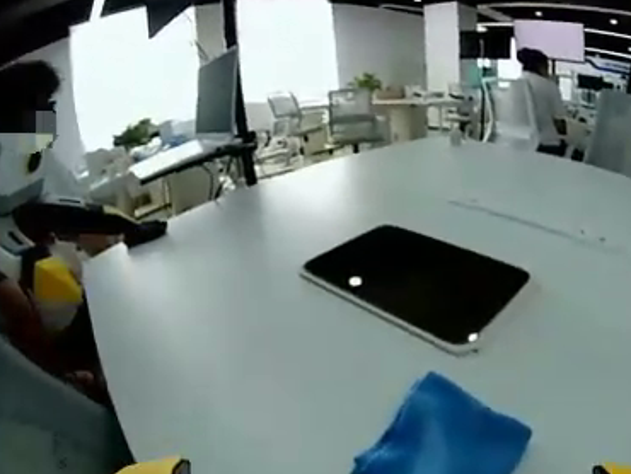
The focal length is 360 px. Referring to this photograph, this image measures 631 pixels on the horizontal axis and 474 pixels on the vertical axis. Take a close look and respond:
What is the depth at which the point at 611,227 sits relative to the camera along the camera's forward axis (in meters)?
0.45

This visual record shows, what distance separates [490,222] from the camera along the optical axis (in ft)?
1.66

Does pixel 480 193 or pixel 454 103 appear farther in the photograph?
pixel 454 103

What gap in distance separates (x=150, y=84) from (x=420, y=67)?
4.84 metres

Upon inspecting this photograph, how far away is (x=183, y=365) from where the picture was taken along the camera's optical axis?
1.041ft

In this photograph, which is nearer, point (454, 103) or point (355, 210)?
point (355, 210)

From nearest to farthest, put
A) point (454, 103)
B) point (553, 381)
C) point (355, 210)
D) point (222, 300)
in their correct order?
1. point (553, 381)
2. point (222, 300)
3. point (355, 210)
4. point (454, 103)

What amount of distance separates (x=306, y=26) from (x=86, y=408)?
6.11 m

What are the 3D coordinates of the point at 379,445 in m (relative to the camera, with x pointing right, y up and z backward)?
(0.038, -0.131, -0.197)

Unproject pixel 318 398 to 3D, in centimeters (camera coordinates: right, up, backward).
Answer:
(0.0, -12.2, -25.7)

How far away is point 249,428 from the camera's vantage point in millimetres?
239

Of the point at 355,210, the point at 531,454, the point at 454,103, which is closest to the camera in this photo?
the point at 531,454

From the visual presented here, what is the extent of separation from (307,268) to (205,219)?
0.36 meters

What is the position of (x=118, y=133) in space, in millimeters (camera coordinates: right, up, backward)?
(-1661, 928, -2631)

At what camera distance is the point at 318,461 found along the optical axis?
0.20 metres

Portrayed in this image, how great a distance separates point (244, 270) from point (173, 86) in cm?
456.8

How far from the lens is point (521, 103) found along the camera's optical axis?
1.91 meters

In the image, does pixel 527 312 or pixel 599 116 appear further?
pixel 599 116

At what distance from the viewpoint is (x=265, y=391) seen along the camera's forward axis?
0.895 feet

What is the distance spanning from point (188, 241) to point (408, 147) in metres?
0.74

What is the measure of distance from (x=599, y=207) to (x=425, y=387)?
0.59 metres

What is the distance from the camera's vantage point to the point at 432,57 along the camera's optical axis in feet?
19.66

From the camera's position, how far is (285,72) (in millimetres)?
5157
